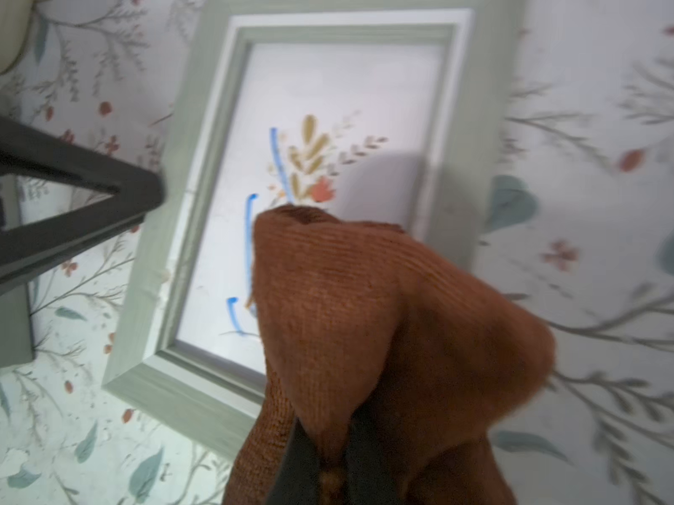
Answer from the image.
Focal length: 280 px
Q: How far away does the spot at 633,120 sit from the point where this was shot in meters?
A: ~0.101m
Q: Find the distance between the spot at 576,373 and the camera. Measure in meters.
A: ~0.100m
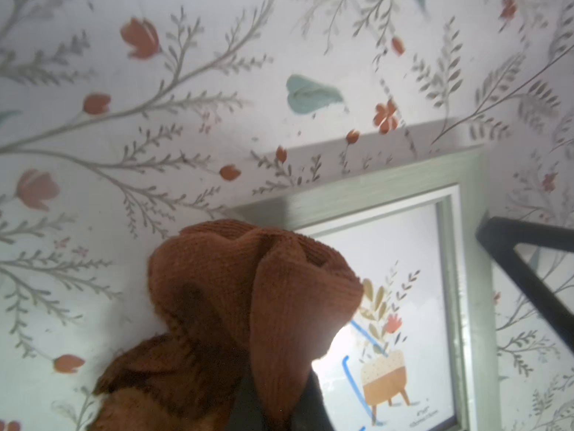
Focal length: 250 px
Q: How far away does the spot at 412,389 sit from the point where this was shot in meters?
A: ~0.148m
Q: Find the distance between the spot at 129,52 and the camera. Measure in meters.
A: ~0.097m
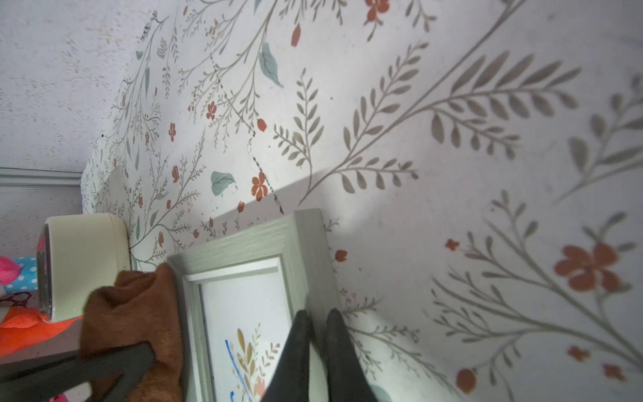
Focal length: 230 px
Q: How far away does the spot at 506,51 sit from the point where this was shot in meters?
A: ~0.073m
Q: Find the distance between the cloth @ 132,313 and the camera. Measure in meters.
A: ~0.140m
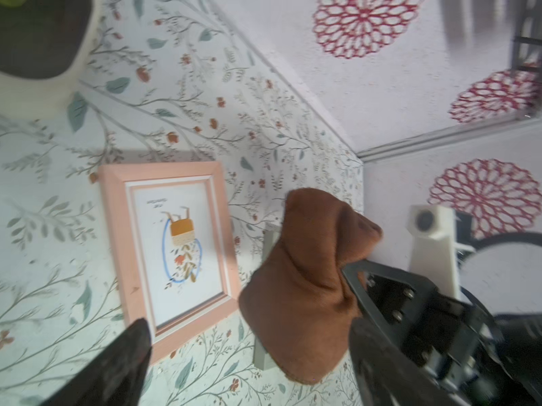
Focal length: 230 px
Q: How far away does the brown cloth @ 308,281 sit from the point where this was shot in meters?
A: ~0.193m
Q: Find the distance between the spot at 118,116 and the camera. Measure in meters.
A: ~0.227m
